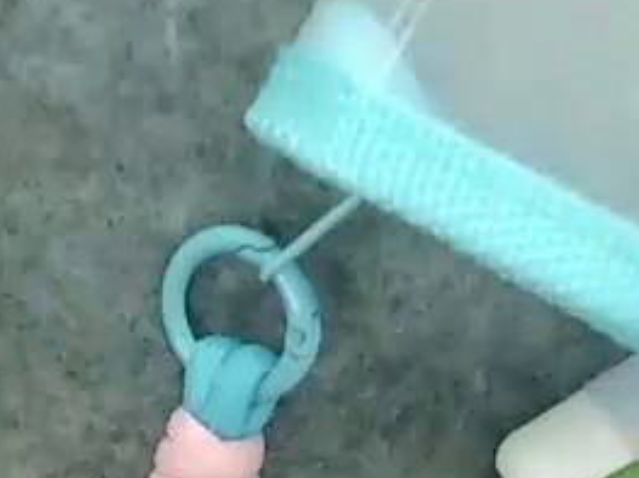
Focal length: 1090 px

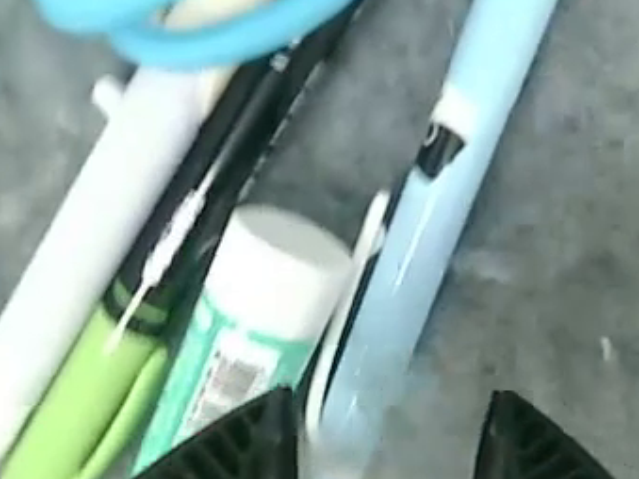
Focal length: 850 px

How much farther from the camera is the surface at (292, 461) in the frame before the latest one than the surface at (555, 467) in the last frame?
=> 4.1 centimetres
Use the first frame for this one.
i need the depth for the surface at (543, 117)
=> 14.3 centimetres
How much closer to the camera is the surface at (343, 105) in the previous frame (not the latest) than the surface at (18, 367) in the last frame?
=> 2.3 centimetres
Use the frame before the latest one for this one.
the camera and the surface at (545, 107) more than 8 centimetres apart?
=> yes
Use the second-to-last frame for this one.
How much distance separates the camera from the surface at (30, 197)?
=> 14.0 centimetres
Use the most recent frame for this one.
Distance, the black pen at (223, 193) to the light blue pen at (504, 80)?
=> 4.5 centimetres
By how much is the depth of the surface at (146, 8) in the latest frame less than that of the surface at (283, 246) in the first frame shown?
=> 3.3 centimetres
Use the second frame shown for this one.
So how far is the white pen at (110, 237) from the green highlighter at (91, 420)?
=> 3.0 centimetres
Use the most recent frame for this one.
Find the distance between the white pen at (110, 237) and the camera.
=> 13.3 centimetres
